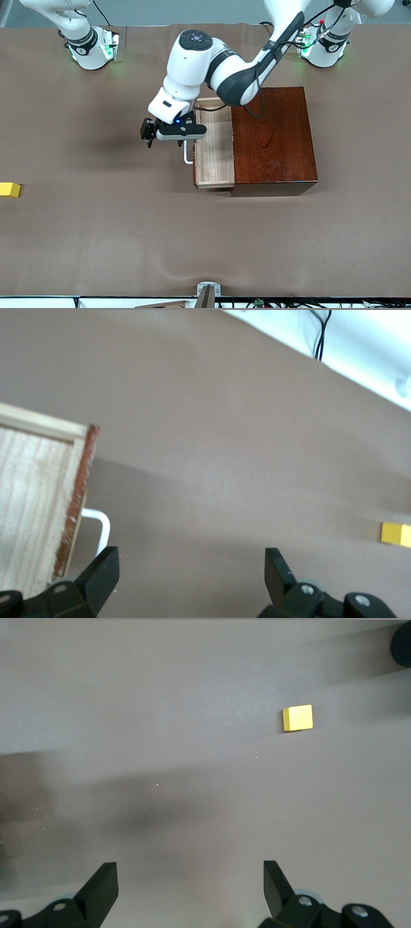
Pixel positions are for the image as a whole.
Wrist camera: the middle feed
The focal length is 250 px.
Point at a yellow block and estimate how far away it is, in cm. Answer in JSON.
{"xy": [395, 534], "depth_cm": 62.5}
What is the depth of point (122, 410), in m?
0.419
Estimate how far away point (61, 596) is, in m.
0.100
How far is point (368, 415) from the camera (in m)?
0.666
